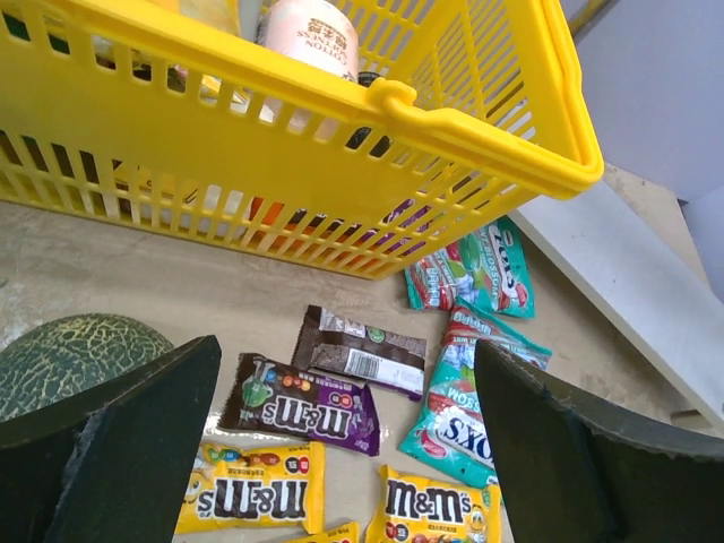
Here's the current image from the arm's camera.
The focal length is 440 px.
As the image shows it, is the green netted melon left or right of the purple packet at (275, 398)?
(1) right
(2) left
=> (2)
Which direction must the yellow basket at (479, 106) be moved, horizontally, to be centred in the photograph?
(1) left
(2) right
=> (1)
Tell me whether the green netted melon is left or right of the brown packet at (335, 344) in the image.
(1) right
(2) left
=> (2)
